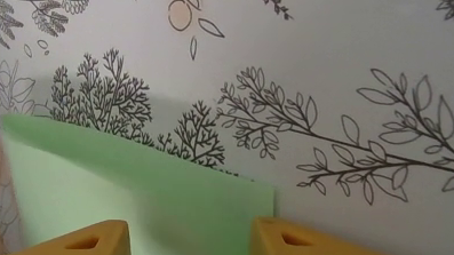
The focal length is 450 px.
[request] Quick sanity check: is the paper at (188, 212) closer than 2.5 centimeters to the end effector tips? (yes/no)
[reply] yes
